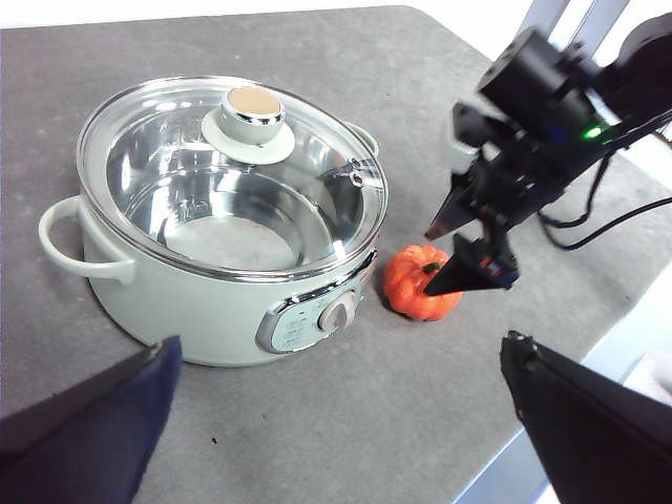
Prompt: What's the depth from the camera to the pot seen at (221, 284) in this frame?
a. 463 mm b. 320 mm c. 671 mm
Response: b

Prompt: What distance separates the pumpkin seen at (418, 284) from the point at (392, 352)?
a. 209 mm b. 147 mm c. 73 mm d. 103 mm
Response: c

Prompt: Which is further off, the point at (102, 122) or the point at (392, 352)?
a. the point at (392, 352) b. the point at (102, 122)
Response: a

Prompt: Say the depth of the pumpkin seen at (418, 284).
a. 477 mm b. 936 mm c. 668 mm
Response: a

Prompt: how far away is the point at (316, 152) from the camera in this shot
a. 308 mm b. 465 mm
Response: b

